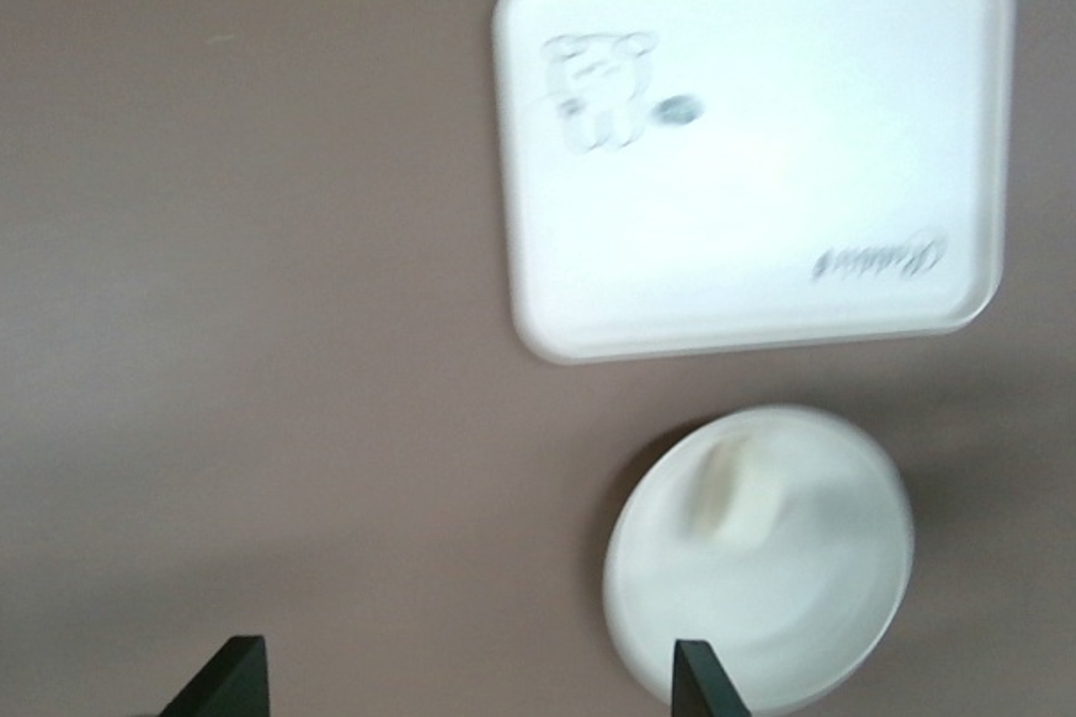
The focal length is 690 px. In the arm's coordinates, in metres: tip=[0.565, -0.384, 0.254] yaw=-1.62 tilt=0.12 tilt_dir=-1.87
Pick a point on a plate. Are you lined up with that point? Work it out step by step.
Plate: pixel (794, 600)
Spot straight below the gripper: (446, 471)
Gap right in the picture ≈ 0.225 m
Gap up in the picture ≈ -0.093 m
Picture right, in the arm's axes = (cos(yaw), sin(yaw)) = (cos(-1.62), sin(-1.62)) = (-0.049, -0.999)
Picture up, in the arm's axes = (-sin(yaw), cos(yaw)) = (0.999, -0.049)
Move = gap right × picture right + gap up × picture up = 0.225 × (-0.049, -0.999) + (-0.093) × (0.999, -0.049) = (-0.104, -0.220) m
Goal = tip + move = (0.565, -0.384) + (-0.104, -0.220) = (0.461, -0.604) m
Length of the move = √((-0.104)² + (-0.220)²) = 0.243 m
Lined up (within 0.02 m)? 0.243 ≥ 0.02, so no
